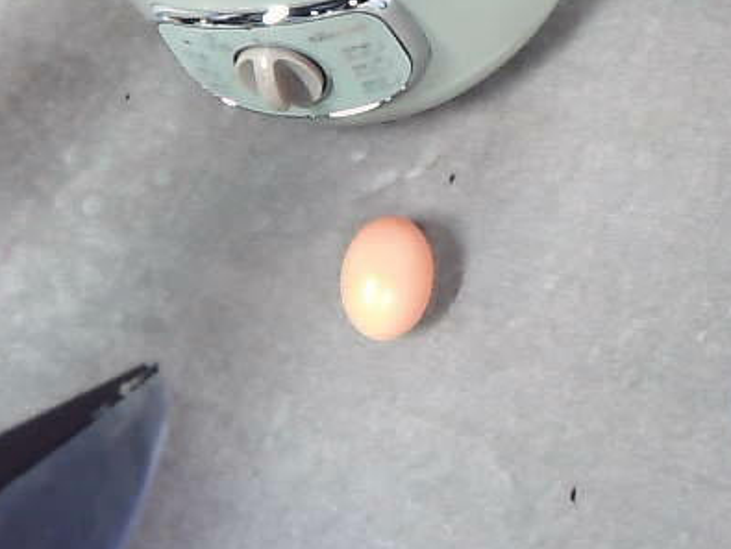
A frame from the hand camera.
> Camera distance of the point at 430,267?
Its depth is about 38.8 cm.
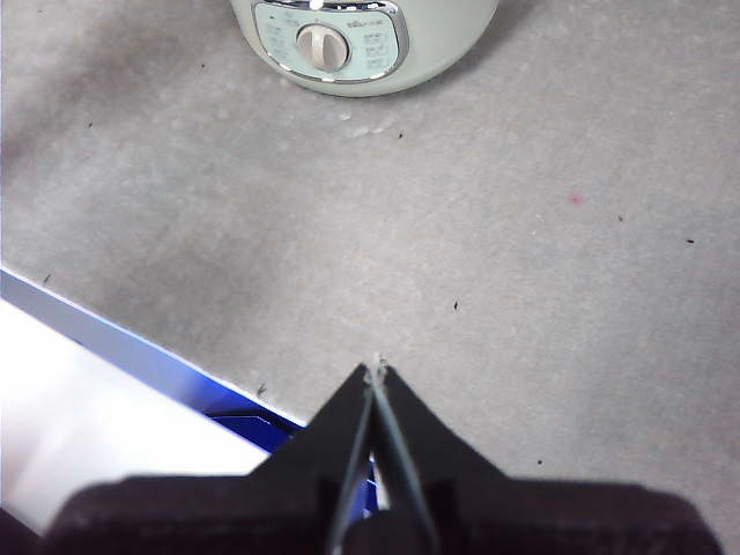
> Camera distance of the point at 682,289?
Its depth is about 38.8 cm.
